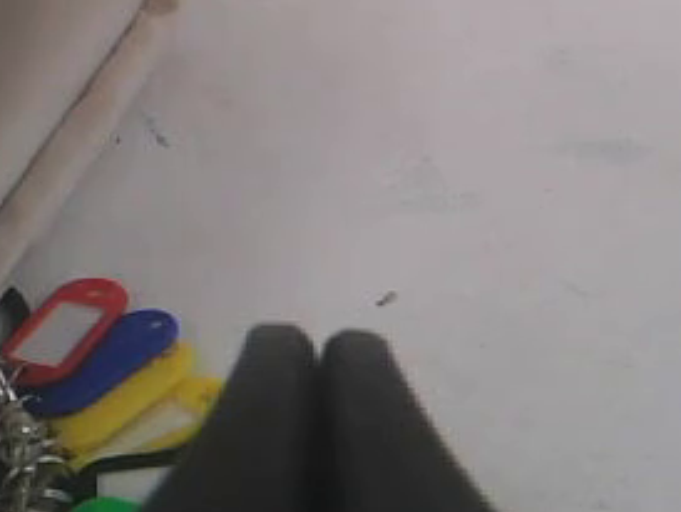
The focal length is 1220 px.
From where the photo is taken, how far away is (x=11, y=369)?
0.313 meters

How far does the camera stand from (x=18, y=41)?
14.83 inches

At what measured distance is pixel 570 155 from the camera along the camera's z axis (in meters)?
0.410

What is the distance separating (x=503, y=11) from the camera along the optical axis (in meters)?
0.475

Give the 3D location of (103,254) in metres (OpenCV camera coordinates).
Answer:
(-0.070, 0.000, 0.365)

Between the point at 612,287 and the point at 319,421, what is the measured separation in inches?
10.94

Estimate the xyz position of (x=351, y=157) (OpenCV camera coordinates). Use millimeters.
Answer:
(4, -32, 404)

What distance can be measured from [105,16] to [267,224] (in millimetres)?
95

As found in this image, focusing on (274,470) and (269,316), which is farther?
(269,316)

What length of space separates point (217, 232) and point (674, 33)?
20.6 cm

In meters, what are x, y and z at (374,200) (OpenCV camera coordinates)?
(0.011, -0.018, 0.389)

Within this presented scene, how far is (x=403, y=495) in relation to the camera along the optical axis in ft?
0.292

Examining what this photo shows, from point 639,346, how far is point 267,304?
4.13 inches

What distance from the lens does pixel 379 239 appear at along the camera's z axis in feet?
1.234

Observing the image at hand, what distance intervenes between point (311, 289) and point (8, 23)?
12.7 cm

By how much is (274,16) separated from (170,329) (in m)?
0.172

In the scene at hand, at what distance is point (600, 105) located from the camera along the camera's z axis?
431 millimetres

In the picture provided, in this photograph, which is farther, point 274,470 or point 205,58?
point 205,58

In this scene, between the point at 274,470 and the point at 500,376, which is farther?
the point at 500,376

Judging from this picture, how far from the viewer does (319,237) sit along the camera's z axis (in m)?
0.376

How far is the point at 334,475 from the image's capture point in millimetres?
96
